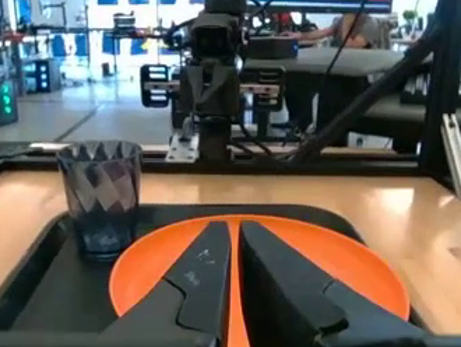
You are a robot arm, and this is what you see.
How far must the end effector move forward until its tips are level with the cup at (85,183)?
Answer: 0.343 metres
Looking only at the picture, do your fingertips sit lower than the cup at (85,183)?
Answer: Yes
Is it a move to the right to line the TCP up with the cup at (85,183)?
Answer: No
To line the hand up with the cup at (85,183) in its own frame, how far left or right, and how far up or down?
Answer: Left by 0.121 metres, then down by 0.122 metres
